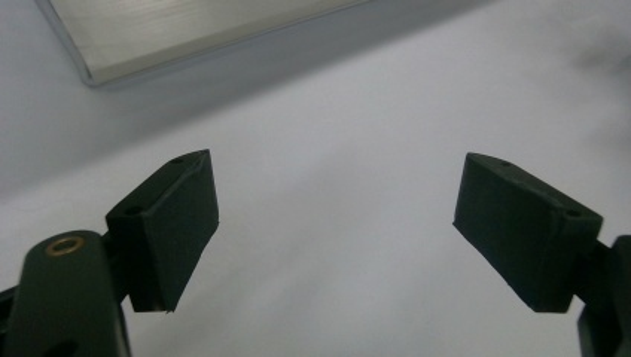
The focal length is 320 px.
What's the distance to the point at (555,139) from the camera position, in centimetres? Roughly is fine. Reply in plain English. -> The point at (555,139) appears at a camera distance of 24 cm.
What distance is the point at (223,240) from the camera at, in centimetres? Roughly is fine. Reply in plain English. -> The point at (223,240) sits 16 cm from the camera.
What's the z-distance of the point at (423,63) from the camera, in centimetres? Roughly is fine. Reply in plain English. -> The point at (423,63) sits 25 cm from the camera.
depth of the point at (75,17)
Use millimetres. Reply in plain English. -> The camera sees the point at (75,17) at a depth of 185 mm.
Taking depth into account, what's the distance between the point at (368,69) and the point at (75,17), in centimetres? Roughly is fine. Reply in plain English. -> A string stretched from the point at (368,69) to the point at (75,17) would measure 18 cm.
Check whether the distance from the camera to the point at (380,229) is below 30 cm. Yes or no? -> Yes
